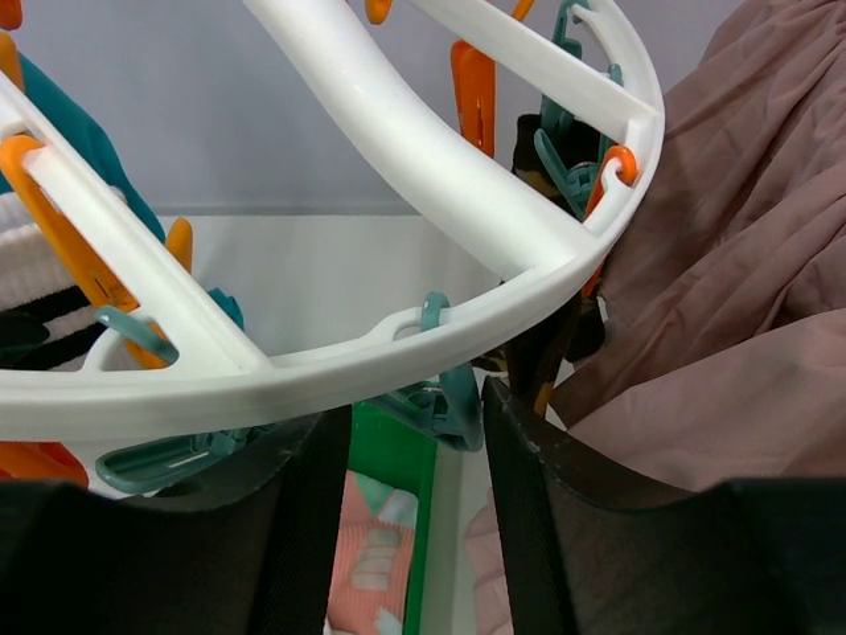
Filling the blank in 'the teal clip at (442, 409) is to the ___ of the orange clip at (627, 172)', which word makes it false, right or left?
[A] right
[B] left
Answer: A
In standard image coordinates, where y grows downward, which of the teal clip at (442, 409) or the orange clip at (627, 172) has the larger y value?
[A] the teal clip
[B] the orange clip
Answer: A
Reading the scene right to left like a line of text, which comes first, the teal clip at (442, 409) or the orange clip at (627, 172)?
[A] the teal clip
[B] the orange clip
Answer: B
